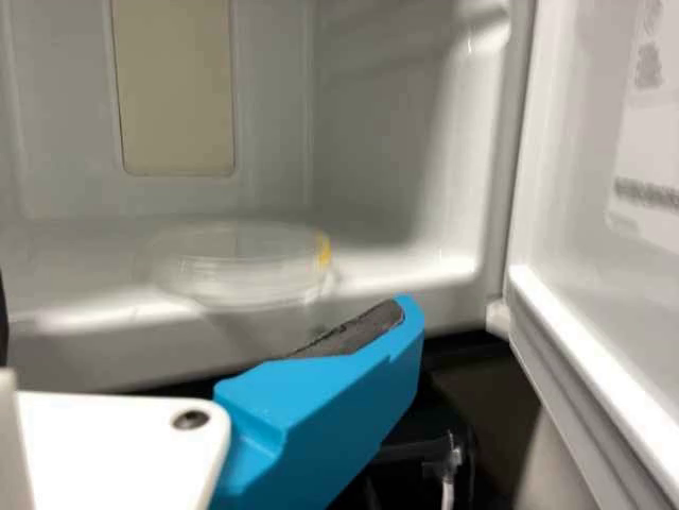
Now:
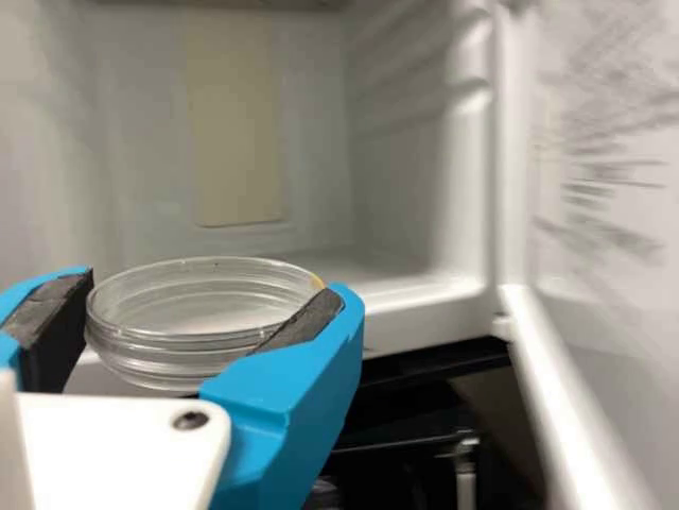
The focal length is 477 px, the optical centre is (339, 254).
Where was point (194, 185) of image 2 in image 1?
[118, 120]
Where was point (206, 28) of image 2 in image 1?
out of view
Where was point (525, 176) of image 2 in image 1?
[549, 137]
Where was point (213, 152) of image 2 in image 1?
[144, 80]
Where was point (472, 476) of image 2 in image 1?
[458, 487]
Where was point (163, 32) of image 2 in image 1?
out of view
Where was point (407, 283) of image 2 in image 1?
[387, 256]
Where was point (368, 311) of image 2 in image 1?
[349, 291]
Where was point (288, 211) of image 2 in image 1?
[234, 162]
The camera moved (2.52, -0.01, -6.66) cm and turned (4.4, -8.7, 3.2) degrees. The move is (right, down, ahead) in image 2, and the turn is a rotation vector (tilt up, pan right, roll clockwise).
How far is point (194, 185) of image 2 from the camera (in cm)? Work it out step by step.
Match in image 1: (118, 120)
Lens distortion: small
With the camera's turn undone = (118, 120) rotated by (-4.4, 8.7, -3.2) degrees = (198, 175)
Disparity in y = 175 − 185 = -10 px
Pixels from centre = 175 − 254 = -79 px
Depth = (focal length × move down − pixels from centre × move ahead) / disparity = (477 × (-0.01) − (-79) × (-6.66)) / (-10) = (-4.77 − 526.14) / (-10) = -530.91 / (-10) = 53.1 cm
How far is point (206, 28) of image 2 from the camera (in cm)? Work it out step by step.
Match in image 1: out of view, so can't triangulate
Estimated depth ≈ 51.4 cm
